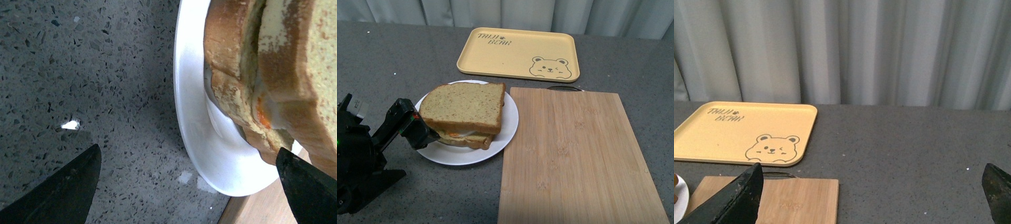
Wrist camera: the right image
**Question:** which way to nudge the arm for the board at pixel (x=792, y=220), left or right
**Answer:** left

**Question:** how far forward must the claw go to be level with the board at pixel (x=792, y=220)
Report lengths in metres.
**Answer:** 0.183 m

